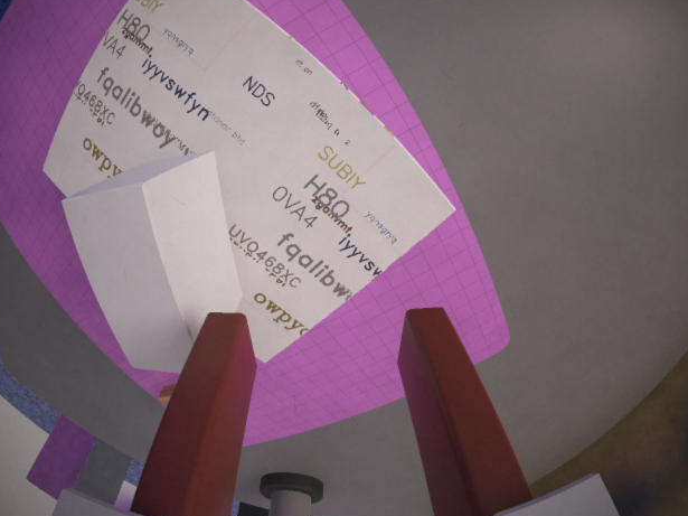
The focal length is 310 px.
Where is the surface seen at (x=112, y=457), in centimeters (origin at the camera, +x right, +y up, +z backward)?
(-140.5, -123.8, -124.8)

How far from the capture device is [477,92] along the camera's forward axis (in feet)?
0.482

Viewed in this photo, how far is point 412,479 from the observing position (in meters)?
0.360

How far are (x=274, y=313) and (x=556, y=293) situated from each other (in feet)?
0.716

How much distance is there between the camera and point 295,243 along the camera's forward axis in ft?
0.458

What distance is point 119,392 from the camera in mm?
265

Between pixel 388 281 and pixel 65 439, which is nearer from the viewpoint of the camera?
pixel 388 281

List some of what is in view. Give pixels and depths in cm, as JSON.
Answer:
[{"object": "box", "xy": [157, 255], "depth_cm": 7.9}]

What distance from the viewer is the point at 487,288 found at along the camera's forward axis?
0.674ft

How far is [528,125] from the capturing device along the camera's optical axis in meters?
0.155

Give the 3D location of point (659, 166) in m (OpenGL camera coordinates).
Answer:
(0.274, 0.077, -0.161)

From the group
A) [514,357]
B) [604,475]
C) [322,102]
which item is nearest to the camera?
[322,102]

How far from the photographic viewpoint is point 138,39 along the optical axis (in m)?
0.091

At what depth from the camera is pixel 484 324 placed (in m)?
0.221

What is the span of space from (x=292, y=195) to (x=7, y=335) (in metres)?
0.474

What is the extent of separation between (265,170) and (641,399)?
0.698 m

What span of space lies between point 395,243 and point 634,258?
0.257m

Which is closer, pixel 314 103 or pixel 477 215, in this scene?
pixel 314 103
